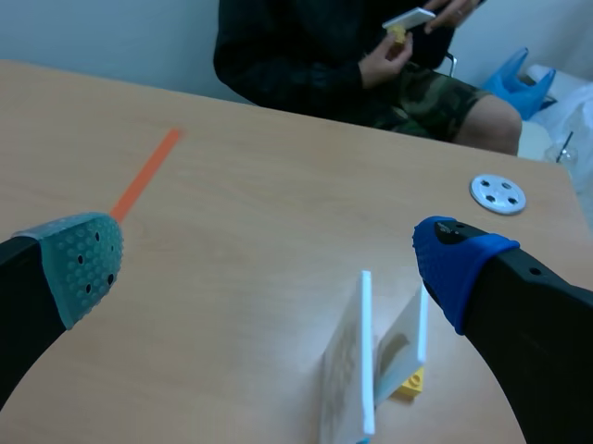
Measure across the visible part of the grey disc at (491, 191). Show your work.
Physical span ~ 8.0 cm
Edge pixels: (469, 185), (526, 203)
Apparent span = sqrt((526 - 469)**2 + (203 - 185)**2) = 60 px
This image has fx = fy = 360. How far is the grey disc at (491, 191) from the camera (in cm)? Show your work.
Depth = focal length * physical span / apparent span = 360 * 8.0 / 60 = 48.0 cm
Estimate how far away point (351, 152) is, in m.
0.557
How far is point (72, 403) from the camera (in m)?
0.308
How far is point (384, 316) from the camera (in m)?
0.392
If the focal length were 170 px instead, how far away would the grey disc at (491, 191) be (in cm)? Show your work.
Depth = focal length * physical span / apparent span = 170 * 8.0 / 60 = 22.7 cm
